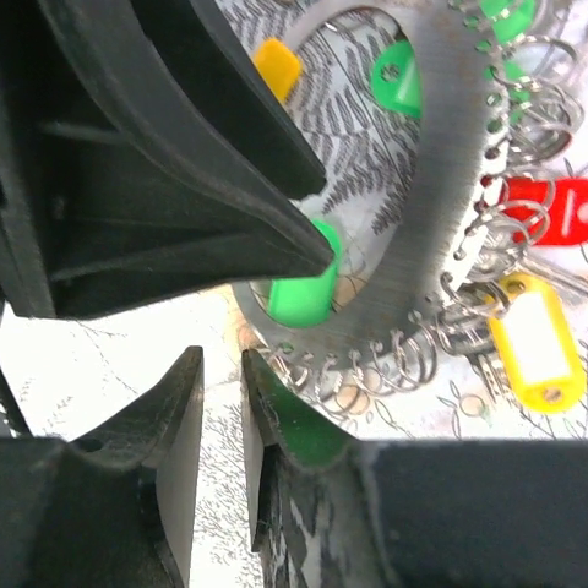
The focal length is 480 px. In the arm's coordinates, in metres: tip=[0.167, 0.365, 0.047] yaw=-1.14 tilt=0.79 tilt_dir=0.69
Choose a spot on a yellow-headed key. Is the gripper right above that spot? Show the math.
Yellow-headed key: pixel (533, 339)
Going straight down, the gripper lands at: (247, 335)
Gap right in the picture ~ 0.097 m
Gap up in the picture ~ 0.004 m
Picture right, in the arm's axes = (cos(yaw), sin(yaw)) = (cos(-1.14), sin(-1.14)) = (0.418, -0.909)
Picture up, in the arm's axes = (-sin(yaw), cos(yaw)) = (0.909, 0.418)
Move = gap right * picture right + gap up * picture up = 0.097 * (0.418, -0.909) + 0.004 * (0.909, 0.418) = (0.044, -0.087) m
Target = tip + move = (0.167, 0.365) + (0.044, -0.087) = (0.211, 0.278) m
Distance to move = sqrt(0.044**2 + (-0.087)**2) = 0.097 m
Lined up (within 0.02 m)? 0.097 >= 0.02, so no
